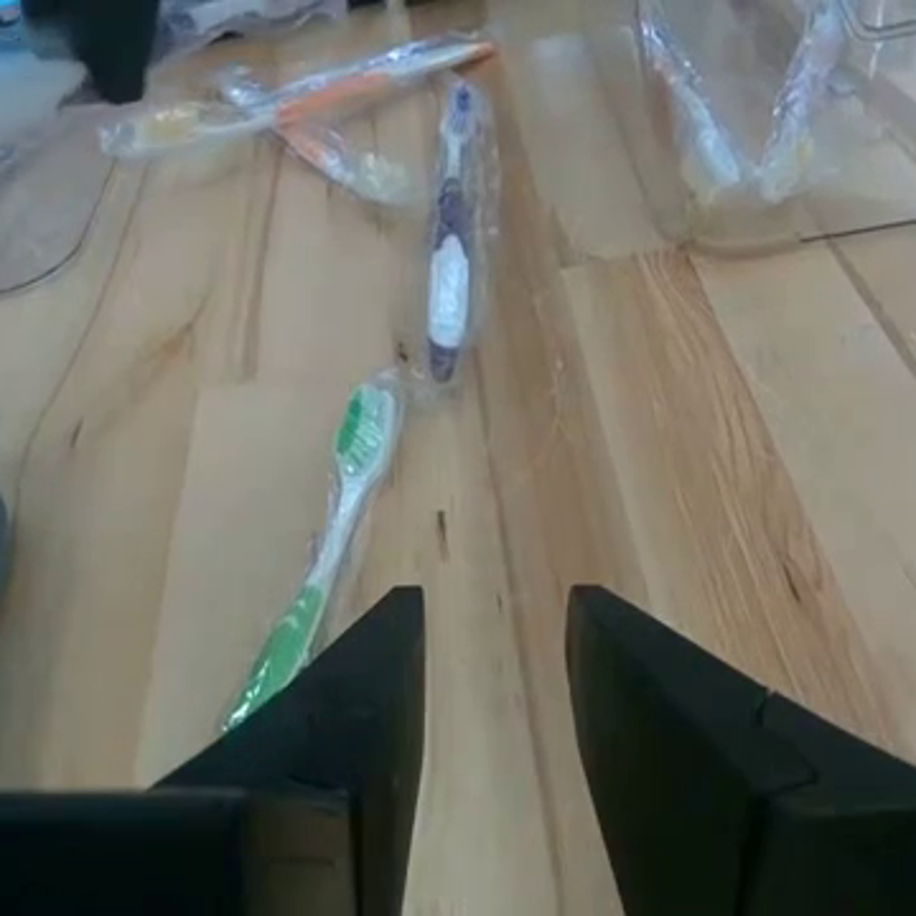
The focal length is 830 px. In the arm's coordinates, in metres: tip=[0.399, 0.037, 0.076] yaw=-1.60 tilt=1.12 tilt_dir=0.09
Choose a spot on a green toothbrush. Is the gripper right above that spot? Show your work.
Green toothbrush: pixel (334, 538)
Spot straight below the gripper: (579, 836)
Error right in the image ≈ -0.057 m
Error up in the image ≈ 0.080 m
Image right, in the arm's axes = (cos(yaw), sin(yaw)) = (cos(-1.60), sin(-1.60)) = (-0.029, -1.000)
Image up, in the arm's axes = (-sin(yaw), cos(yaw)) = (1.000, -0.029)
Move = error right × image right + error up × image up = -0.057 × (-0.029, -1.000) + 0.080 × (1.000, -0.029) = (0.082, 0.055) m
Goal = tip + move = (0.399, 0.037) + (0.082, 0.055) = (0.481, 0.092) m
Length of the move = √(0.082² + 0.055²) = 0.099 m
Lined up (within 0.02 m)? 0.099 ≥ 0.02, so no
